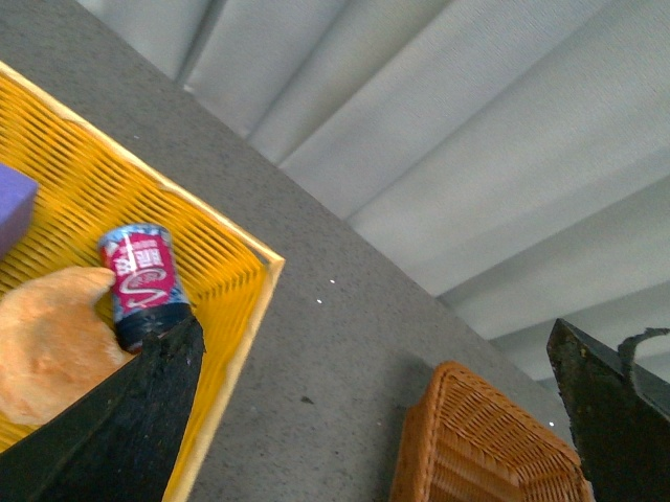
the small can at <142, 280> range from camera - 26.5cm
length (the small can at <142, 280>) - 7.3cm
